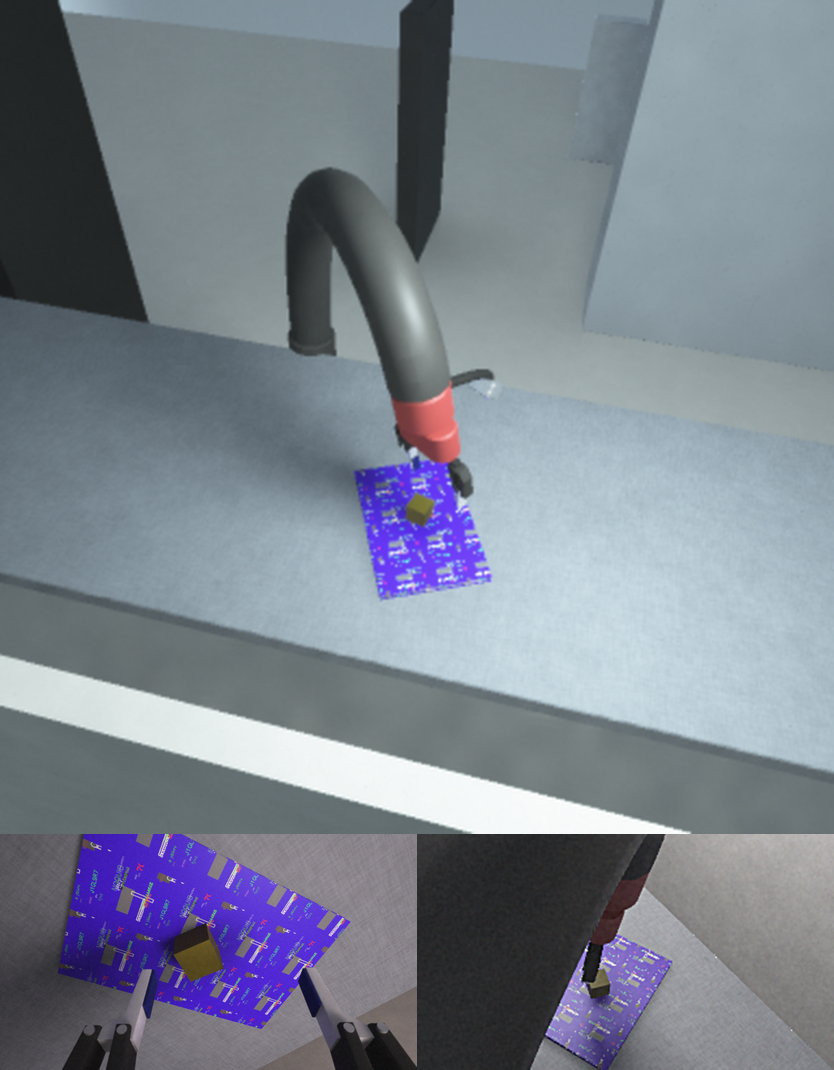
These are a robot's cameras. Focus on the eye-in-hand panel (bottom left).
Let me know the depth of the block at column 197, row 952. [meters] 0.179
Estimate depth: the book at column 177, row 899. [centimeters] 18.6
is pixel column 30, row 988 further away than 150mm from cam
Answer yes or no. yes
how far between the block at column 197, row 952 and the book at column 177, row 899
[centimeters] 4.7
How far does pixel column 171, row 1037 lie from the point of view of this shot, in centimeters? 28.8
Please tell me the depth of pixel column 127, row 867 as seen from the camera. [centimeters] 17.0
